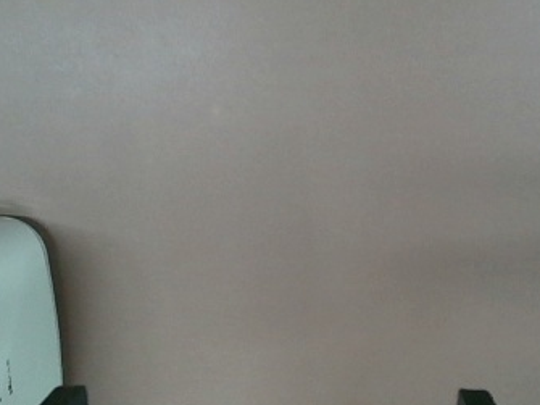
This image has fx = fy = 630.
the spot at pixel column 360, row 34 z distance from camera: 0.604 m
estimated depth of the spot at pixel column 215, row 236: 0.648 m
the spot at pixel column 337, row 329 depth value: 0.653 m
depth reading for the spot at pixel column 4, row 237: 0.600 m
